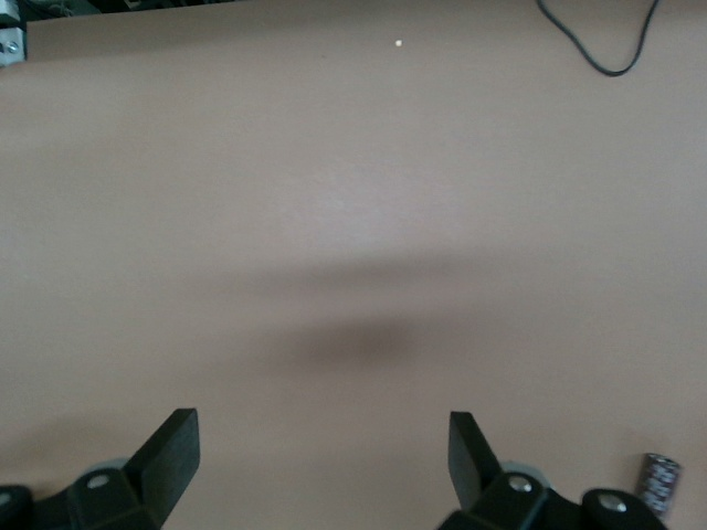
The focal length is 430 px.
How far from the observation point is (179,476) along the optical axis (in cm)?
13.3

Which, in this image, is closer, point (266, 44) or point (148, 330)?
point (266, 44)

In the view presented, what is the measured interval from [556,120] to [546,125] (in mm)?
11

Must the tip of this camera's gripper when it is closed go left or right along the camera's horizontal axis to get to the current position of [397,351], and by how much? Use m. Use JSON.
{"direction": "right", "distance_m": 0.056}

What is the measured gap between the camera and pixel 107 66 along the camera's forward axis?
0.458 metres

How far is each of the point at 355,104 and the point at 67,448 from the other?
515mm

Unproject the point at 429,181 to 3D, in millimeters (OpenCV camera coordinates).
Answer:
(78, -92, 461)

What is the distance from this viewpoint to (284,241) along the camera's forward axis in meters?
0.469

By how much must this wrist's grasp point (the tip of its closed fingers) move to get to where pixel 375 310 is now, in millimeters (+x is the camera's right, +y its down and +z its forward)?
(31, -11, 310)

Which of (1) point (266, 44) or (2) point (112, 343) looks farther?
(2) point (112, 343)

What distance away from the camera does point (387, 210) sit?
464 millimetres

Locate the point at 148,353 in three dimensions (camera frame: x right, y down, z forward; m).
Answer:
(-0.237, 0.099, 0.484)

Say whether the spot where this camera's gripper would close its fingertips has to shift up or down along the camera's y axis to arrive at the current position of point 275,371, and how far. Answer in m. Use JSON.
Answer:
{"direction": "down", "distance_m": 0.059}

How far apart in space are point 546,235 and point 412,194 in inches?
5.98

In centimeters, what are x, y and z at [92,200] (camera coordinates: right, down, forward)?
(-29.3, -7.4, 47.1)

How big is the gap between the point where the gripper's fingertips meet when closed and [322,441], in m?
0.354

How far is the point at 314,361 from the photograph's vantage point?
18.89 inches

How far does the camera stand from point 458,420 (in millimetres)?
138

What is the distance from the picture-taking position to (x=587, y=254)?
18.23 inches

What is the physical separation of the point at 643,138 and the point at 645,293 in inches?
6.57

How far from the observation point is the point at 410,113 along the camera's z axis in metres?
0.455

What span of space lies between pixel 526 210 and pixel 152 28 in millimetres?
447

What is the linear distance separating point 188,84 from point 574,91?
0.413 metres

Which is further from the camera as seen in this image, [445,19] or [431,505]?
[431,505]

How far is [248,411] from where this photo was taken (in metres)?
0.487
